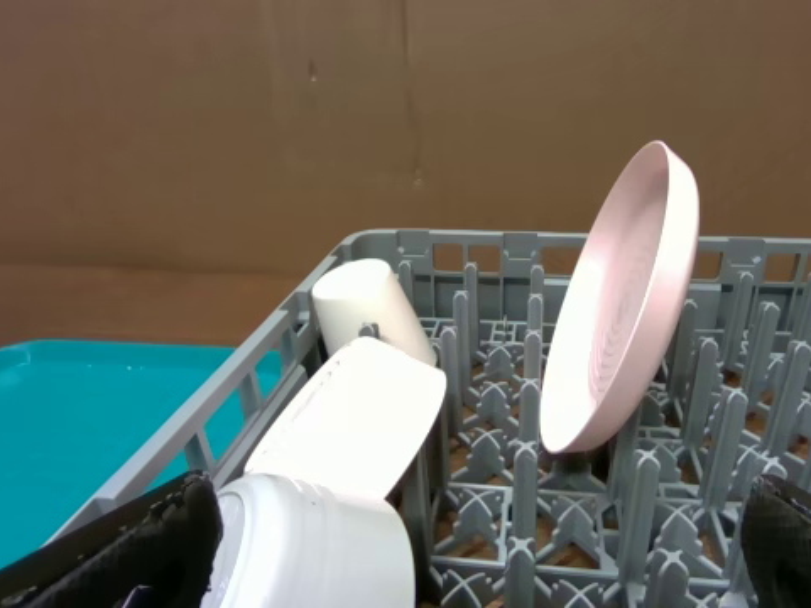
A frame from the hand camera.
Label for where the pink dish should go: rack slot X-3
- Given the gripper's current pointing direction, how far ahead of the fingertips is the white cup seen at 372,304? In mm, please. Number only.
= 263
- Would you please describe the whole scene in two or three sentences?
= A grey plastic rack with rows of upright pegs stands in front of a plain brown backdrop, with a pale pink shallow dish propped up in it and white pieces of tableware along its left side. A shiny turquoise tray lies to the left of the rack. Dark gripper fingers are visible at the lower left and right edges.
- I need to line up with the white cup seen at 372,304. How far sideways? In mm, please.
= 73 to the left
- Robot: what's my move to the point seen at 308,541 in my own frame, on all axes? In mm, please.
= 49 to the left / 56 down / 41 forward
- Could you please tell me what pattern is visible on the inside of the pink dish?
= Fine concentric rings
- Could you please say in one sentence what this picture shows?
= A grey plastic dish rack holds a pink round dish and several white items, with a turquoise tray beside it.
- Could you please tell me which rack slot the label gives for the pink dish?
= X-3
